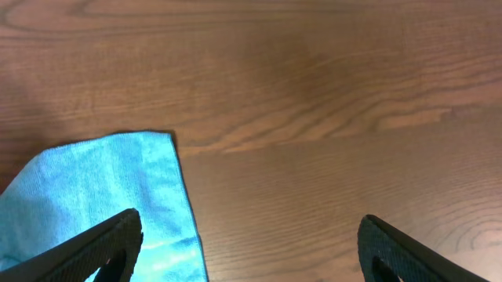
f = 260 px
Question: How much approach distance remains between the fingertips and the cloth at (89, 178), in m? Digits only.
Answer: 0.207

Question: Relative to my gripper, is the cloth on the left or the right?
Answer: left

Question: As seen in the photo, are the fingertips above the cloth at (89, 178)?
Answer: no

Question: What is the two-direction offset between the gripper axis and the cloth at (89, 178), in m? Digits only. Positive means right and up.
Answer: [-0.210, -0.113]

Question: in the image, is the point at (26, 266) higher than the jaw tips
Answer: no

